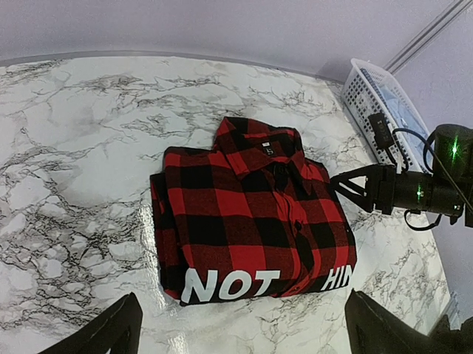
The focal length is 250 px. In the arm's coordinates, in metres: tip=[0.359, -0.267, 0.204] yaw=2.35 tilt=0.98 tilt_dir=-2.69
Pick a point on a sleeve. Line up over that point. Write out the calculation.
Sleeve: pixel (173, 265)
Spot straight below the gripper: (179, 304)
Error right in the picture ≈ -0.008 m
Error up in the picture ≈ 0.037 m
Picture right, in the arm's axes = (cos(yaw), sin(yaw)) = (cos(2.35), sin(2.35)) = (-0.703, 0.711)
Picture up, in the arm's axes = (-sin(yaw), cos(yaw)) = (-0.711, -0.703)
Move = error right · picture right + error up · picture up = -0.008 · (-0.703, 0.711) + 0.037 · (-0.711, -0.703) = (-0.021, -0.032) m
Target = tip + move = (0.359, -0.267) + (-0.021, -0.032) = (0.338, -0.299) m
Length of the move = √((-0.021)² + (-0.032)²) = 0.038 m
Lined up to begin with (within 0.02 m)? 0.038 ≥ 0.02, so no
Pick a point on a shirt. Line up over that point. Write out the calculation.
Shirt: pixel (252, 224)
Spot straight below the gripper: (179, 304)
Error right in the picture ≈ 0.072 m
Error up in the picture ≈ 0.086 m
Picture right, in the arm's axes = (cos(yaw), sin(yaw)) = (cos(2.35), sin(2.35)) = (-0.703, 0.711)
Picture up, in the arm's axes = (-sin(yaw), cos(yaw)) = (-0.711, -0.703)
Move = error right · picture right + error up · picture up = 0.072 · (-0.703, 0.711) + 0.086 · (-0.711, -0.703) = (-0.112, -0.009) m
Target = tip + move = (0.359, -0.267) + (-0.112, -0.009) = (0.247, -0.276) m
Length of the move = √((-0.112)² + (-0.009)²) = 0.112 m
Lined up to begin with (within 0.02 m)? 0.112 ≥ 0.02, so no
